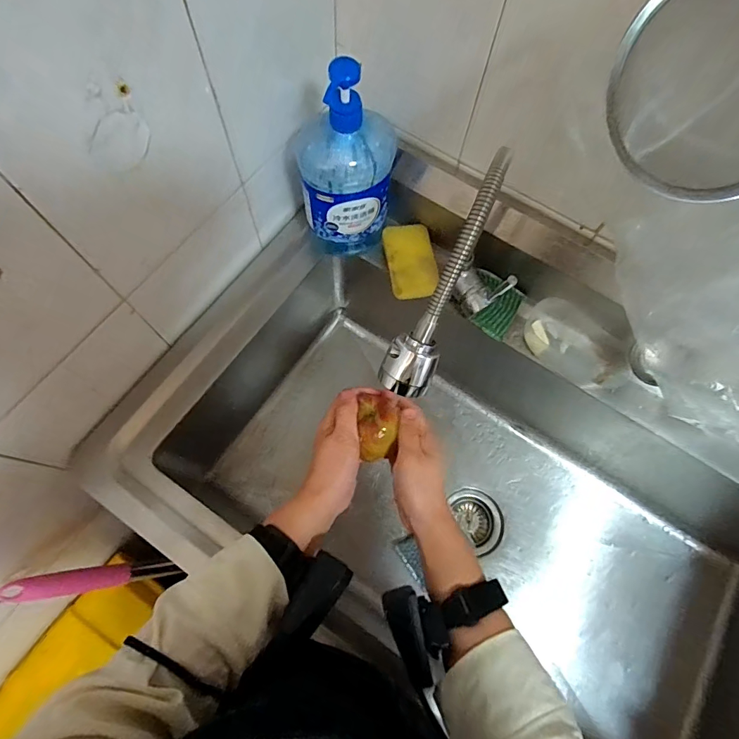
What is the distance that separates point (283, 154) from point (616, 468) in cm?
71.3

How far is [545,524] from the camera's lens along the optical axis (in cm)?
74.6

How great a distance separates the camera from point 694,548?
723 millimetres

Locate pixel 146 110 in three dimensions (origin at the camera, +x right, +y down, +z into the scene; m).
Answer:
(-0.194, -0.226, 0.370)

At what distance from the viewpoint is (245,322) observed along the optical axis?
1.966 ft

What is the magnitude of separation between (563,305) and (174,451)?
1.920ft

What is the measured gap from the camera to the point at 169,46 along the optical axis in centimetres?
35.7

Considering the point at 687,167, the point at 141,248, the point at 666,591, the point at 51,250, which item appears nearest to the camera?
the point at 687,167

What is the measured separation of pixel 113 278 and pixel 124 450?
22.2 centimetres

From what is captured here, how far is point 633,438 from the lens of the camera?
0.631 metres

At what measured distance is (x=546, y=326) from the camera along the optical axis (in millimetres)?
624

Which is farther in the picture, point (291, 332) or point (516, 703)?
point (291, 332)

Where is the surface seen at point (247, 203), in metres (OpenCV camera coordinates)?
(-0.160, -0.219, 0.557)

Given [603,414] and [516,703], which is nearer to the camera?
[516,703]

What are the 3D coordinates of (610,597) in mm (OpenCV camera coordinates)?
(406, 384, 715)

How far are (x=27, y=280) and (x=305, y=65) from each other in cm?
38.4

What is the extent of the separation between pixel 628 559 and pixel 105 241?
0.898 metres

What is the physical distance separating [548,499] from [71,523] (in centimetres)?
77.6

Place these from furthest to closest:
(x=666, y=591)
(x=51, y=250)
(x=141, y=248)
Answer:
(x=666, y=591) > (x=141, y=248) > (x=51, y=250)

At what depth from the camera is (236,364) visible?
605 millimetres

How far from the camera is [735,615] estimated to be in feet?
2.213

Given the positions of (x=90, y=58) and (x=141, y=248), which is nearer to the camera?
(x=90, y=58)

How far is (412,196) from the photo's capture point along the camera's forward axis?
644 millimetres
